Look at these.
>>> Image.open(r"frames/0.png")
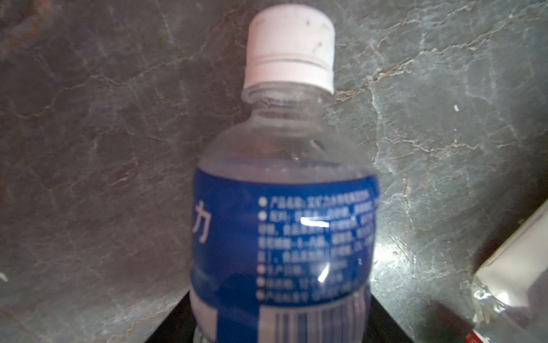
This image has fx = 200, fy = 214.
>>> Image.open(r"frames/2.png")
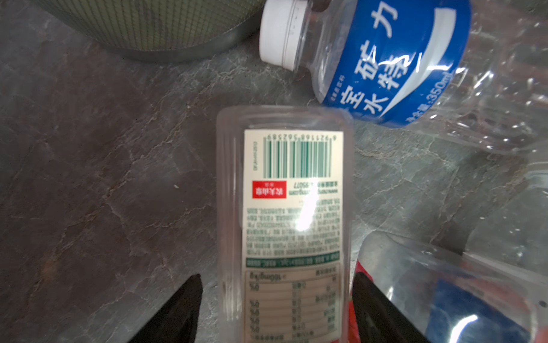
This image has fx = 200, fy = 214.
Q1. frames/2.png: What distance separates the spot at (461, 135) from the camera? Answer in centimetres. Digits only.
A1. 11.3

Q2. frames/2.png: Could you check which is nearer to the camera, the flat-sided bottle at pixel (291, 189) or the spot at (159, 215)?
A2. flat-sided bottle at pixel (291, 189)

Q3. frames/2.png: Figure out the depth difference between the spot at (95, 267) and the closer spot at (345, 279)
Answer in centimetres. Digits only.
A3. 6.5

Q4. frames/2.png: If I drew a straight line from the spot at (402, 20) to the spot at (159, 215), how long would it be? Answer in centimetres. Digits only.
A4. 17.2

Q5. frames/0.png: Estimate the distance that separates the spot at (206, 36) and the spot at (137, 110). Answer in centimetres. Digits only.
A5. 4.7

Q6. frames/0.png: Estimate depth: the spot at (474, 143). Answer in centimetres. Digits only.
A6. 11.4

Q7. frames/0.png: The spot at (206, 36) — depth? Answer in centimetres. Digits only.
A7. 9.8

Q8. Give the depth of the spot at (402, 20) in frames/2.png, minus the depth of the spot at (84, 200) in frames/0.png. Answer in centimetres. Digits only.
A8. -2.2

